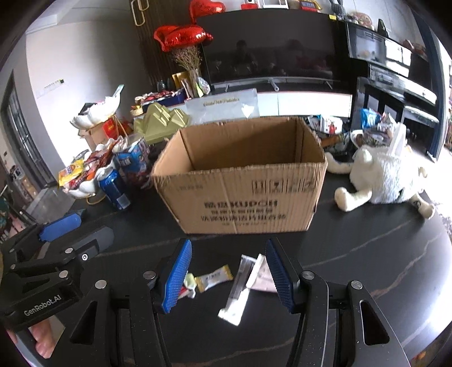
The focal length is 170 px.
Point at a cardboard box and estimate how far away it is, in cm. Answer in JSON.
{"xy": [243, 176], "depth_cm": 20.3}
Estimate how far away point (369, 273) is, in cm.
19.8
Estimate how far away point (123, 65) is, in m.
2.077
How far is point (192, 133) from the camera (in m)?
0.323
